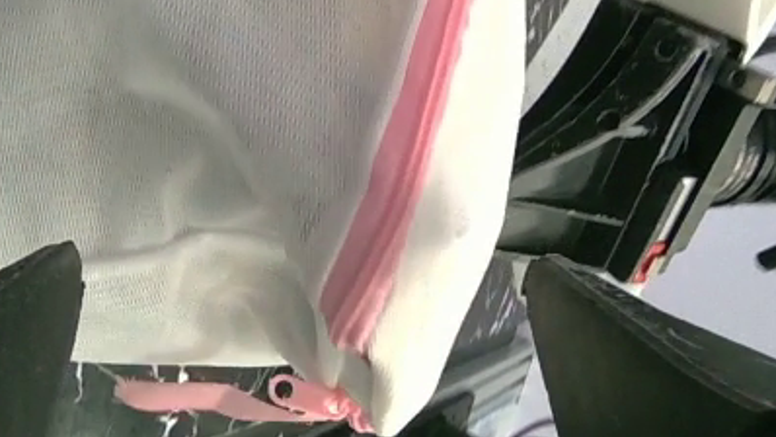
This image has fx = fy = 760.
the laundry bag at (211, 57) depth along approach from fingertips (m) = 0.036
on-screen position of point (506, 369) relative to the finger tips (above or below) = below
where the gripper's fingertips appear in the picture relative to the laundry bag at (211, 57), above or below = below
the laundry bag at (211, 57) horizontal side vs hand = left
